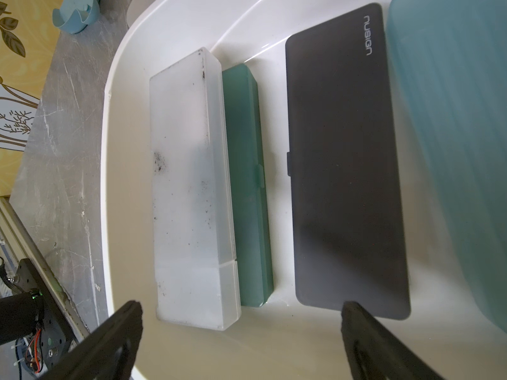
### To get the tool pointing straight at the frosted case @ [190, 197], which way do I go and by how much (mm)? Leave out the unit. Count right and down as positive.
(-40, -4)

### Where is the dark grey case @ [345, 164] left-right relative to the gripper fingers, and how far (mm)? Leave out the unit. Count right as positive.
+74

### Check the distance from my fingertips to the green case @ [248, 197]. In mm, please. Leave out the unit.
99

### how far is the dark grey case @ [345, 164] in front of gripper along the direction its pointing
In mm, please. Leave out the unit.
79

### What depth does the camera see the frosted case @ [190, 197] at (mm)? Leave out the unit.
178

